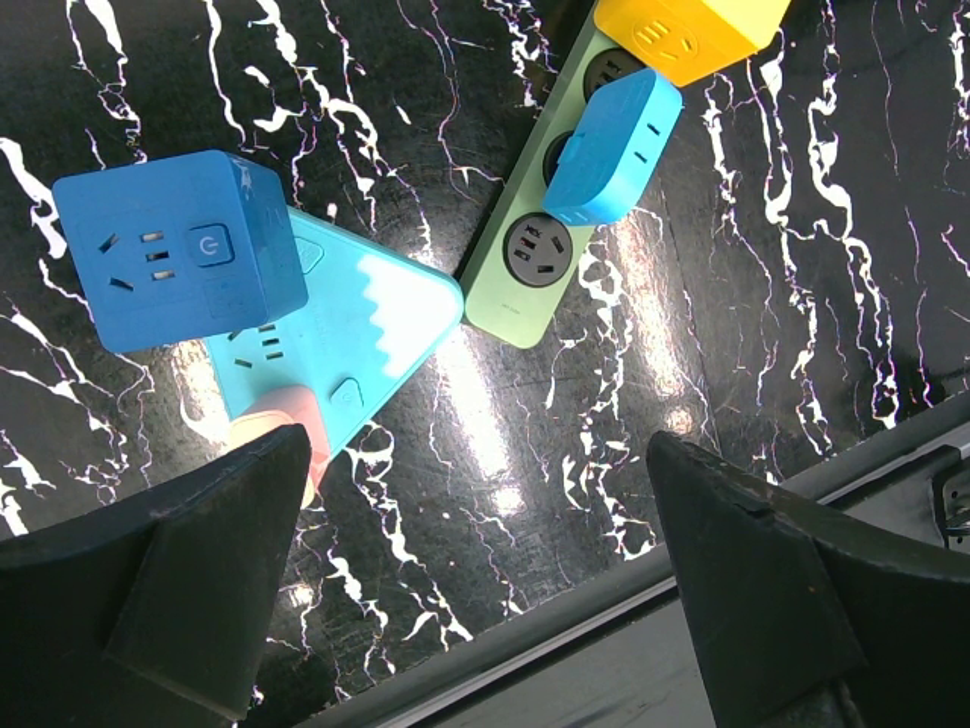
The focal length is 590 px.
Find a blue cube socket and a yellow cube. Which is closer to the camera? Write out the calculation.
Blue cube socket: pixel (179, 241), depth: about 19.3 cm
Yellow cube: pixel (688, 38), depth: about 25.5 cm
Comparison: 19.3 < 25.5
Closer: blue cube socket
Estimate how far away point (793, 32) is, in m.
0.346
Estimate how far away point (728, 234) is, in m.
0.356
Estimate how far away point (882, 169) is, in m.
0.380
